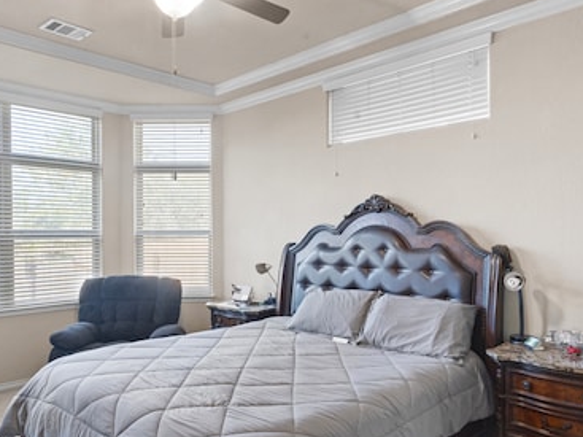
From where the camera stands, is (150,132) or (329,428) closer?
(329,428)

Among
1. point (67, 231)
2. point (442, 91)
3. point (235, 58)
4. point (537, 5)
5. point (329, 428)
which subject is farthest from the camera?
point (67, 231)

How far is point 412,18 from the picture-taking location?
3.27 metres

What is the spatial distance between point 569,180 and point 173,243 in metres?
3.97

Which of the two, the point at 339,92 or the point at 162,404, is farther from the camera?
the point at 339,92

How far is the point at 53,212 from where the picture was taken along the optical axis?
16.2 ft

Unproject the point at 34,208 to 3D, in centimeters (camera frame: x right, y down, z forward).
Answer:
(-256, -9, 480)

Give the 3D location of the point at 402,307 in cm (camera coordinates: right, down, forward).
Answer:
(76, 61, 315)

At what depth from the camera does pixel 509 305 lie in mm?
3048

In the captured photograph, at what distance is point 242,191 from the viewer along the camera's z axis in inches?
202

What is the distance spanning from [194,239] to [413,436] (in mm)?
3657

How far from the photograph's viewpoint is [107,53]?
13.3 ft

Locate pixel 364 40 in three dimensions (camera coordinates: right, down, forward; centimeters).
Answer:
(56, -134, 360)

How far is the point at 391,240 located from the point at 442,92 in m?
1.16

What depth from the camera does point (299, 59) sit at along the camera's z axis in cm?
407

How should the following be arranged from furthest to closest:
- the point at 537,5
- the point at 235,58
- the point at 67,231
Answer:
the point at 67,231
the point at 235,58
the point at 537,5

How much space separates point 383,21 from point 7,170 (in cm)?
374

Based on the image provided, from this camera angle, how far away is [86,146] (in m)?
5.18

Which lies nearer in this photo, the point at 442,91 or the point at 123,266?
the point at 442,91

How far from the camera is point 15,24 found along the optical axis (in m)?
3.51

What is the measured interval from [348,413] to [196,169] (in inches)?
153

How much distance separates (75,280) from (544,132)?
15.0ft

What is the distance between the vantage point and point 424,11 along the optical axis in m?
3.19
